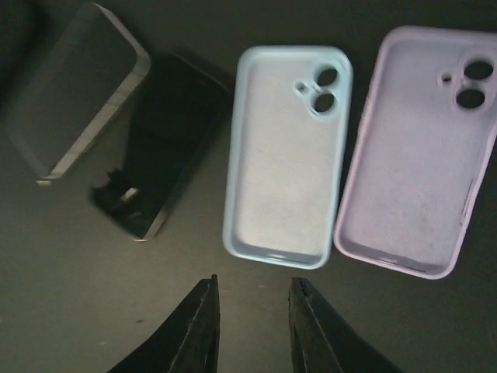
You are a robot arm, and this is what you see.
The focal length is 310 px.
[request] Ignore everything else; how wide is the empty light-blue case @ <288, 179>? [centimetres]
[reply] 8.2 centimetres
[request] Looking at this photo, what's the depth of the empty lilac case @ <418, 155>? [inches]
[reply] 7.8 inches
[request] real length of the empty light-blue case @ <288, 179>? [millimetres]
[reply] 157 millimetres
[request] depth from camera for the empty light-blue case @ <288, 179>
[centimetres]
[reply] 22.2 centimetres
